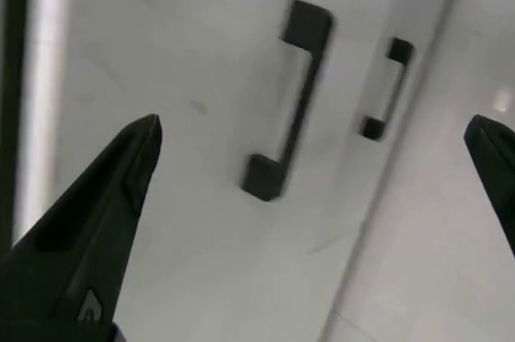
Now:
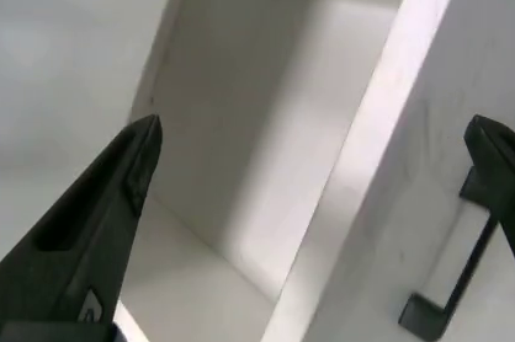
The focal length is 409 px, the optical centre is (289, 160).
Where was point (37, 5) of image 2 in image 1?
out of view
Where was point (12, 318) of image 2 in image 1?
on the gripper
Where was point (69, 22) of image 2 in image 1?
out of view
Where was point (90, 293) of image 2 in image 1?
on the gripper
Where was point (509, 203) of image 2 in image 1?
on the gripper
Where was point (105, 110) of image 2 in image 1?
out of view
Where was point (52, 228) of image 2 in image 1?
on the gripper
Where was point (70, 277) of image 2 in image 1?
on the gripper
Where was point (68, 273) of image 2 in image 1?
on the gripper
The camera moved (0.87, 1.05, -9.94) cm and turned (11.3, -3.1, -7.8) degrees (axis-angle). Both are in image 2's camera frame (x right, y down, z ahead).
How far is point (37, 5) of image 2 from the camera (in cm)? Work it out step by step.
Same point in image 1: out of view, so can't triangulate
Depth by eye ≈ 18.5 cm
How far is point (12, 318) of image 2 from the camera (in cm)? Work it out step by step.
Same point in image 1: it moves with the camera, so can't triangulate
Depth by eye ≈ 6.7 cm
